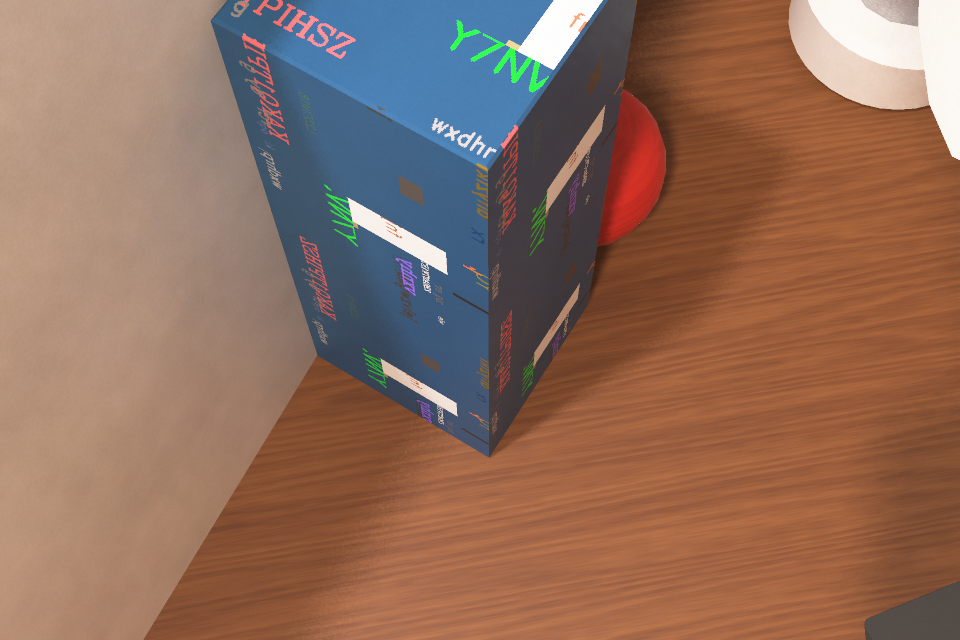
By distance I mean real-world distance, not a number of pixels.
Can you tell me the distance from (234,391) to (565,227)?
0.381 ft

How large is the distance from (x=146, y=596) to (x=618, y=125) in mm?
216

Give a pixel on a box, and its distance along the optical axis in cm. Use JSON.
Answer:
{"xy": [435, 183], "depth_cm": 30.6}

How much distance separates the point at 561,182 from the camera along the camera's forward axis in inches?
13.89

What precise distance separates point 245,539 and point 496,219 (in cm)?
19.5

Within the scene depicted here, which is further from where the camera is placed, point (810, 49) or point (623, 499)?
point (810, 49)

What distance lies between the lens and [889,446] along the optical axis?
0.47m

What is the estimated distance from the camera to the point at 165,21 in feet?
0.93

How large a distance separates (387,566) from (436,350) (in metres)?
0.09

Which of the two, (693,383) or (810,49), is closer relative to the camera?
(693,383)

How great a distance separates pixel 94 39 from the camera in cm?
26.2

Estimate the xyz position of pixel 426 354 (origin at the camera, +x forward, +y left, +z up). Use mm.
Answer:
(413, 16, -10)

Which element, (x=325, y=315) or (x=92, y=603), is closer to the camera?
(x=92, y=603)

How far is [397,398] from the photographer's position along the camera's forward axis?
0.47 meters

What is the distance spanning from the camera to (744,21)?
1.770ft

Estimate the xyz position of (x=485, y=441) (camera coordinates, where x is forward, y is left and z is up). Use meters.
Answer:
(0.456, -0.002, -0.040)

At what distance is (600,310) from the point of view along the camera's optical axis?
49.2cm

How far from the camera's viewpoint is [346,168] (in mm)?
327
